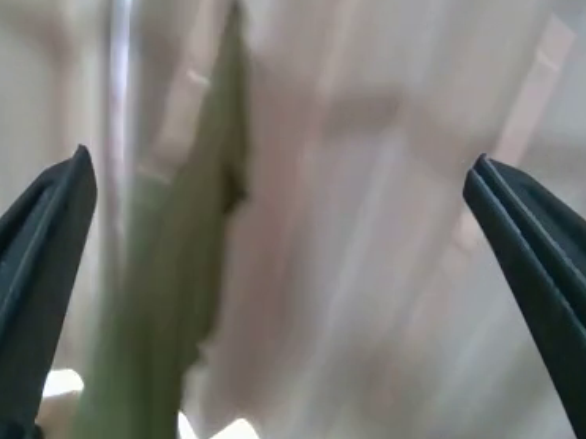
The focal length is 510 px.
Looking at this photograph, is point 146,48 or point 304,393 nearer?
point 146,48

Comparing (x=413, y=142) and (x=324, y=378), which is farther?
(x=324, y=378)

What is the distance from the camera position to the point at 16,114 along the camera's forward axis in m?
0.643

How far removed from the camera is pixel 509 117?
609 mm

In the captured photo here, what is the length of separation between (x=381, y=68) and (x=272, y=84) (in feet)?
0.411

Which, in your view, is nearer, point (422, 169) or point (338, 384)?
point (422, 169)

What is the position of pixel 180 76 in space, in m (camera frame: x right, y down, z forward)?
(-0.135, -0.172, 0.602)

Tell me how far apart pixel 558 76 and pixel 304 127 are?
0.283 metres

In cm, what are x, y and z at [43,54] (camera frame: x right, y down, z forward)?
(-30.3, -20.0, 59.0)

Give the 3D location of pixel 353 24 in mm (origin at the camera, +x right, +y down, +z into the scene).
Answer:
(64, -211, 553)

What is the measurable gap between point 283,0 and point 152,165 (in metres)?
0.283

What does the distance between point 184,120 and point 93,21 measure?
0.514ft

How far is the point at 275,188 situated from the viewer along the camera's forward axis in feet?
2.288

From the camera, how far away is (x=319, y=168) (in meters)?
0.672

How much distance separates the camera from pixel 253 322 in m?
0.873

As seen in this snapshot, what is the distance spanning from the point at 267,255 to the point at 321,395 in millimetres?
361

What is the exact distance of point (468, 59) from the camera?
1.869 ft

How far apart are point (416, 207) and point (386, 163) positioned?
0.268ft

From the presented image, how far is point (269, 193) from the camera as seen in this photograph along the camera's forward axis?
704 mm

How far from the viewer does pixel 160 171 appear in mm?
693

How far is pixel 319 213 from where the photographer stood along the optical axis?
2.360ft
